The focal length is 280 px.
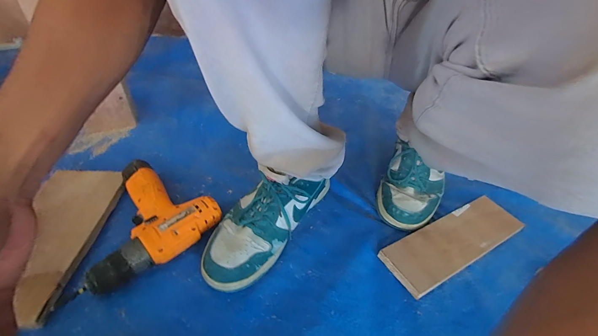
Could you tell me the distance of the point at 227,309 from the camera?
36.4 cm

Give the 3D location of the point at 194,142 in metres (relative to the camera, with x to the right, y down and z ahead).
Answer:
(-0.236, -0.059, 0.625)

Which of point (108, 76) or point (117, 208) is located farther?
point (117, 208)

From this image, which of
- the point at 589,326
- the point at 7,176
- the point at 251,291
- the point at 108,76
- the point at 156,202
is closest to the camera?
the point at 589,326

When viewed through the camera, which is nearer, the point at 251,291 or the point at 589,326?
the point at 589,326

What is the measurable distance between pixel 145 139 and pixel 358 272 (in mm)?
531

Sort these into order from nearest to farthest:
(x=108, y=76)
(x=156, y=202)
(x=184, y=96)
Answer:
(x=108, y=76) < (x=156, y=202) < (x=184, y=96)

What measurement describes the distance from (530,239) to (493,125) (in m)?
0.46

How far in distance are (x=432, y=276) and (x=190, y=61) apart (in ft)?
2.47

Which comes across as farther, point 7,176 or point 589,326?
point 7,176

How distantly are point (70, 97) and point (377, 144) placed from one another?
559mm

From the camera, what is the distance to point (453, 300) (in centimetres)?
38.5

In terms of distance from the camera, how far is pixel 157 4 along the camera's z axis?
300 mm

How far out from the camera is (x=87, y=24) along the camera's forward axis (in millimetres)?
239

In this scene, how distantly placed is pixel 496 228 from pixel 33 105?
0.61 m

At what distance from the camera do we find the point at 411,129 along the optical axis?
1.282ft

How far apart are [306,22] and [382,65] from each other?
0.736 ft

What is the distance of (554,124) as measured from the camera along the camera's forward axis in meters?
0.10

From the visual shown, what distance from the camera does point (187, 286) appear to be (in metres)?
0.38

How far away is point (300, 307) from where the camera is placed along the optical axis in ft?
1.19

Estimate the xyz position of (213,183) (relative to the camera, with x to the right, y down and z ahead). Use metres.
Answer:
(-0.162, 0.030, 0.524)

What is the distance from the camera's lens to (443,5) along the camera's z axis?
19.6cm

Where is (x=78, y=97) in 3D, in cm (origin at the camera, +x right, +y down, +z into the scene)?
(-19.6, -6.2, 24.6)
